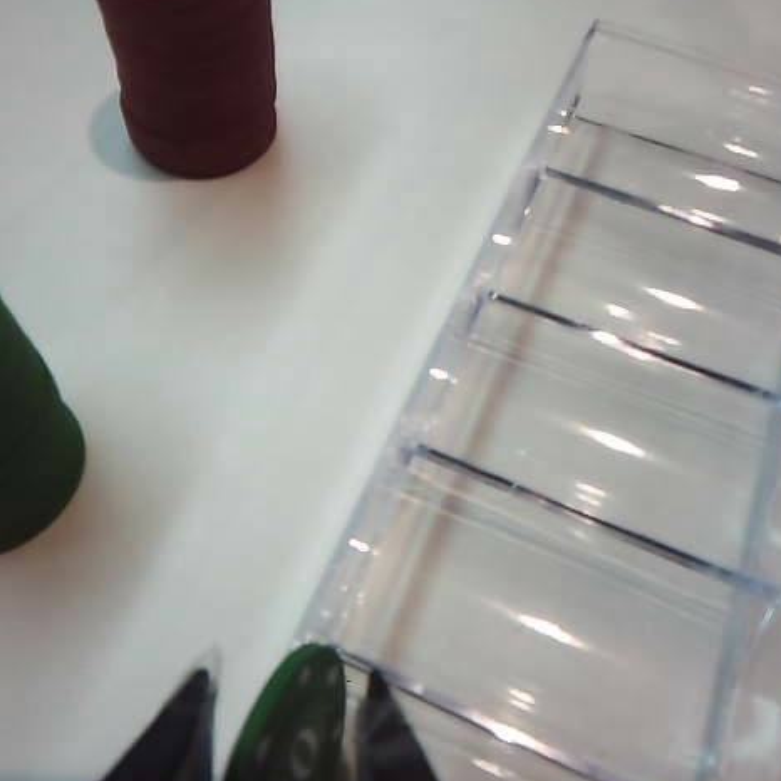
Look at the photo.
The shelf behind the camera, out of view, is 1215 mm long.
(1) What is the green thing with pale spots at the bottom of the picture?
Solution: A thin disc, like a poker chip
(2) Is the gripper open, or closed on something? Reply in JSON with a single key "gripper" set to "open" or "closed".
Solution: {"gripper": "closed"}
(3) Sideways, where's the box at (x=649, y=496) compared to the fingertips (cm)? Round it. Leave out the unit. Positive means right.
Solution: 7
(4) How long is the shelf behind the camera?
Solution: 1215 mm
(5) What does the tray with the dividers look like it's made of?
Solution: Clear plastic
(6) Distance from the jaw tips to the box at (x=649, y=496) along the approach axis (cm)? Round it. Leave out the unit.
Solution: 6
(7) the depth at the chip at (x=292, y=729) (cm)? Round it. Leave out the unit.
Solution: 11
